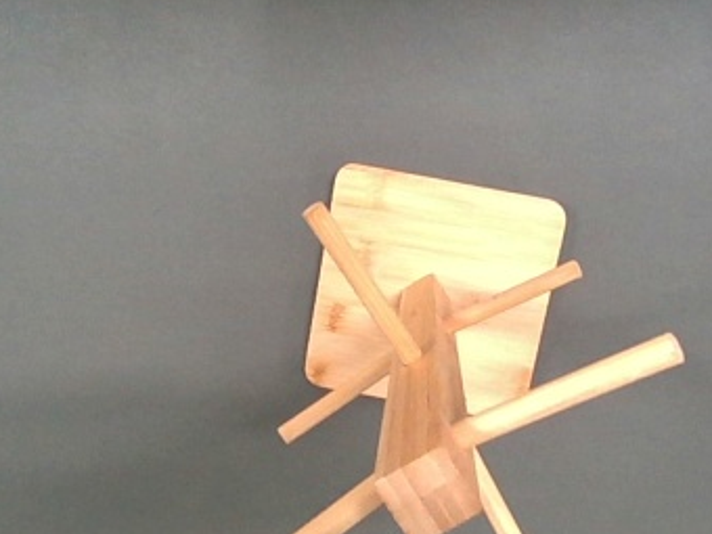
So how far away from us is the spot at x=49, y=367 in this picture, in metres? Digits only. 0.613
Camera distance of the spot at x=287, y=107, in metres? Digits only. 0.576
From this vantage point, how far off is the spot at x=72, y=143, in metres? Digits only. 0.592
What's the distance to the spot at x=612, y=336 from the camera position, in metres? Digits only. 0.576
Estimate how far the spot at x=49, y=367 lies from the spot at x=72, y=143 in the physical scene. Report lengths in metres. Digits only. 0.167
